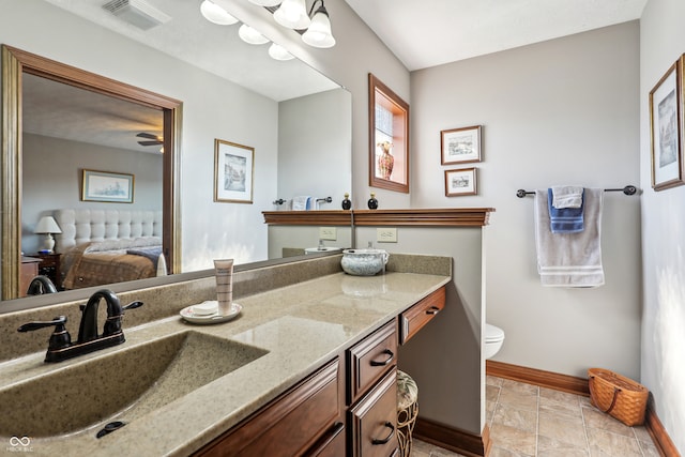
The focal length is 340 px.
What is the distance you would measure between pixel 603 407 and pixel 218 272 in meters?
2.53

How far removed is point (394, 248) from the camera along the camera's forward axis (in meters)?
1.95

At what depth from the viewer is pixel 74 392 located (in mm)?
686

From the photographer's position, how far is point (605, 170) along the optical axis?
239 cm

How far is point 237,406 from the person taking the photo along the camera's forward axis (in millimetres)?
555

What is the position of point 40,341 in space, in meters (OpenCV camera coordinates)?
(-0.67, 0.25, 0.76)

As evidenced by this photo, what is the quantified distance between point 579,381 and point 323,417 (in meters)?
2.48

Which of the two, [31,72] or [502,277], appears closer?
[31,72]

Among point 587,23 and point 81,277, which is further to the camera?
point 587,23

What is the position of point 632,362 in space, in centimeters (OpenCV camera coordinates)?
(196, 91, 231)

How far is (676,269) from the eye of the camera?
165cm

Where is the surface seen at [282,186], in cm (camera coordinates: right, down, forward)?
(-28, -19, 158)

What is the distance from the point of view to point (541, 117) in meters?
2.59

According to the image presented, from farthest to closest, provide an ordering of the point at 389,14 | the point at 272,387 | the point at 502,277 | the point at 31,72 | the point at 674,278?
1. the point at 502,277
2. the point at 389,14
3. the point at 674,278
4. the point at 31,72
5. the point at 272,387

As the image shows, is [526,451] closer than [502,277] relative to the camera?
Yes

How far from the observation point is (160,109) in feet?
3.47

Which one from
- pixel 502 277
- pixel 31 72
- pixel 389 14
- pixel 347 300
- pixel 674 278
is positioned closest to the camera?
pixel 31 72

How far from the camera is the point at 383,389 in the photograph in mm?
1077

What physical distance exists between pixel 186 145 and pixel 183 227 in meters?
0.28

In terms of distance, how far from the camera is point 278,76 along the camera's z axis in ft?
5.17

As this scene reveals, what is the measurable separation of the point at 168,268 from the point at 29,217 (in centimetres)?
38

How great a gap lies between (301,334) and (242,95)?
100cm

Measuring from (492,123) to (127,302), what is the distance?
9.12 ft
